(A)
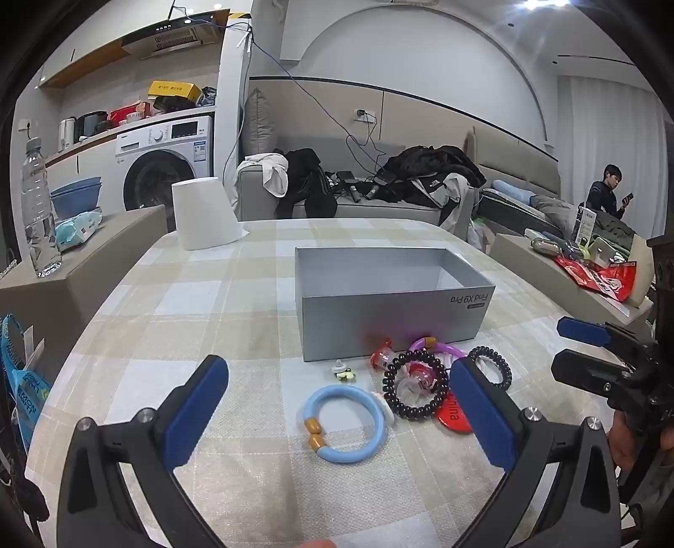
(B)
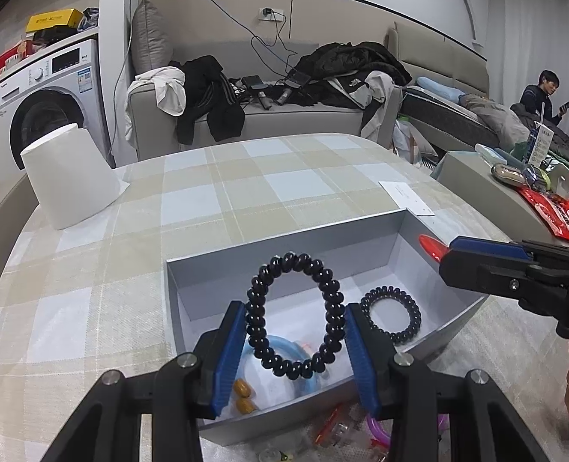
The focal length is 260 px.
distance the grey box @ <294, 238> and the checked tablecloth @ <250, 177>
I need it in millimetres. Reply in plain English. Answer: Estimated: 215 mm.
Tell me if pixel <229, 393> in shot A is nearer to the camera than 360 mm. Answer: Yep.
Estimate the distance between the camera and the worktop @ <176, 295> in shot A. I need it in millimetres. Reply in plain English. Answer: Looks like 278 mm.
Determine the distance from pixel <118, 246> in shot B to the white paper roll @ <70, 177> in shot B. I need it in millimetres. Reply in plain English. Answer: Roughly 124 mm in a straight line.
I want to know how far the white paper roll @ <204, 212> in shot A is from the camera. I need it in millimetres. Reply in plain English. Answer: 387 mm or so.
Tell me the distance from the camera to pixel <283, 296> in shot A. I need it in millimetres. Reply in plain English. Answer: Somewhere near 297 mm.
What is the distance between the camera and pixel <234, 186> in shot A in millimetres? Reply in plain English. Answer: That's 1101 mm.
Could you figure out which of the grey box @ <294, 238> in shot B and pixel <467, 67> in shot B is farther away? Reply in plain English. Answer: Farther: pixel <467, 67> in shot B
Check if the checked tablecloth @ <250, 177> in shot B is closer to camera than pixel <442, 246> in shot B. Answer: Nope.
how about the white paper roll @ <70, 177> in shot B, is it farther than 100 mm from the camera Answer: Yep.
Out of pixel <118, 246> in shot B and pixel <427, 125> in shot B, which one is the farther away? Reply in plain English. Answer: Probably pixel <427, 125> in shot B.
